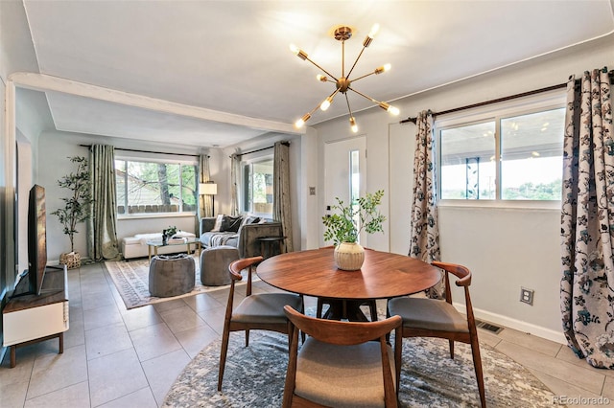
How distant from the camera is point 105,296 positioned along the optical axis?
11.6ft

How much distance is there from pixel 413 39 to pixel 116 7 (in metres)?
1.96

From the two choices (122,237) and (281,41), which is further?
(122,237)

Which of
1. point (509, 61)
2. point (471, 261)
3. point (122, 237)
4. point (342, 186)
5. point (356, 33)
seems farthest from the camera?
point (122, 237)

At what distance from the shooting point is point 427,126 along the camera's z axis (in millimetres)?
3180

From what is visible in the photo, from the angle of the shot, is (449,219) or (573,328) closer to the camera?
(573,328)

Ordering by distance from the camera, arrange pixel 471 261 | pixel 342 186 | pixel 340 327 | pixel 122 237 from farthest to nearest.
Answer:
pixel 122 237
pixel 342 186
pixel 471 261
pixel 340 327

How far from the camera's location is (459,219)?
10.1 feet

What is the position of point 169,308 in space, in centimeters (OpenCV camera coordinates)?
(-150, 115, 312)

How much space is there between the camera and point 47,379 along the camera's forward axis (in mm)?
1919

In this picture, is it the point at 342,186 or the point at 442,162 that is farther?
the point at 342,186

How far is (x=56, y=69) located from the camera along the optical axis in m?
2.56

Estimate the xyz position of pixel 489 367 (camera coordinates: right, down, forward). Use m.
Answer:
(1.31, 1.17, 2.05)

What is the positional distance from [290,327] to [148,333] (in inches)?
65.3

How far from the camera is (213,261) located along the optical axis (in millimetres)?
3877

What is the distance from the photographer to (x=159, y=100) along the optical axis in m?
3.36

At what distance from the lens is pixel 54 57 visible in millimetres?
2355

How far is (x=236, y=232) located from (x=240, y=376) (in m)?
4.17

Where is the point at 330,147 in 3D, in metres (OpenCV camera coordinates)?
(0.38, -0.92, 4.59)

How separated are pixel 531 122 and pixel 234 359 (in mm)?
3270

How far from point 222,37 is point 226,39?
4 cm

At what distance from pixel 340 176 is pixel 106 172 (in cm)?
459

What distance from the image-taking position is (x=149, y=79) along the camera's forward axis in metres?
2.78
